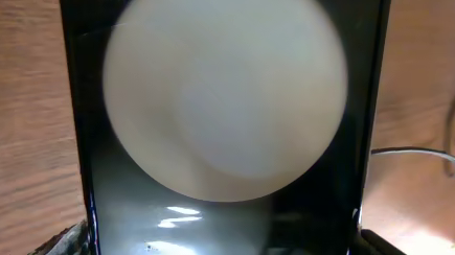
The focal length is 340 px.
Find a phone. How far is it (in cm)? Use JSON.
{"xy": [228, 94], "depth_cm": 7.7}
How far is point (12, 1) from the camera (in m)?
0.117
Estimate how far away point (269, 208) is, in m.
0.087
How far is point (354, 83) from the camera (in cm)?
8.0
